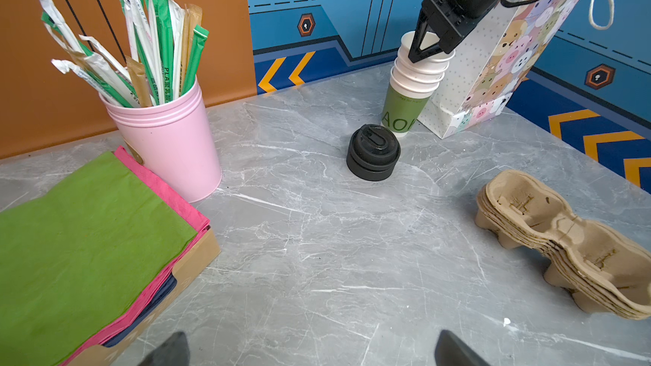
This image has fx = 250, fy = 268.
Which way should the wrist camera pan, right or left, to bring the green napkin at (63, 259) to the middle of the image?
Answer: Left
Relative to the black sip lid, does the gripper go away from or toward it when sliding slightly right in the camera's view?
Answer: Toward
